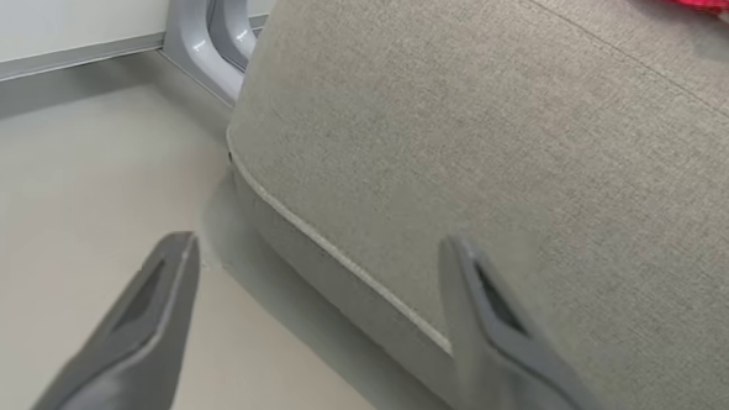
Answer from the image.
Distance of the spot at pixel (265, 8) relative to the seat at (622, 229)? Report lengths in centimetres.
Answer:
Close to 59 centimetres.
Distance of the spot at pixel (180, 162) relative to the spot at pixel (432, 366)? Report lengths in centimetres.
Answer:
Close to 35 centimetres.
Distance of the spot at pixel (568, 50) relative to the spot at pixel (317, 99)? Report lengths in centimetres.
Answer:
Close to 16 centimetres.
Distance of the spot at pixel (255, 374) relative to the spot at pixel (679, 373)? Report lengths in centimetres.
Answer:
Close to 29 centimetres.
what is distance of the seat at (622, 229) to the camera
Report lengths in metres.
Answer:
Around 0.33 metres.
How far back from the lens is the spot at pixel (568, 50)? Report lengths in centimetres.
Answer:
Estimated at 34 centimetres.
